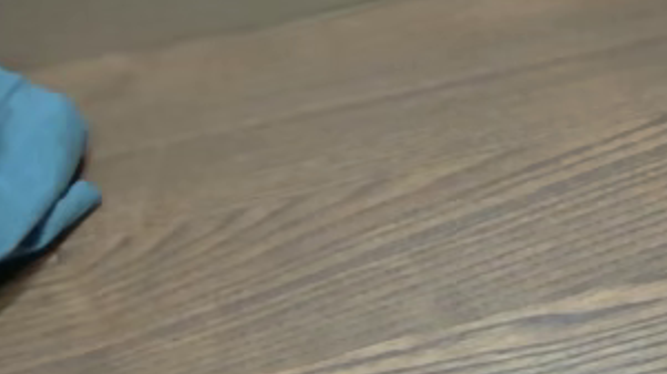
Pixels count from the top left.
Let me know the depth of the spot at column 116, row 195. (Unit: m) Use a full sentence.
The camera sees the spot at column 116, row 195 at a depth of 0.437 metres.

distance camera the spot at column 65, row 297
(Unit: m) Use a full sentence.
The range from the camera to the spot at column 65, row 297 is 0.370 metres.

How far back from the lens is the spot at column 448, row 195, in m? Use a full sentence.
The distance from the camera to the spot at column 448, row 195 is 0.390 metres.

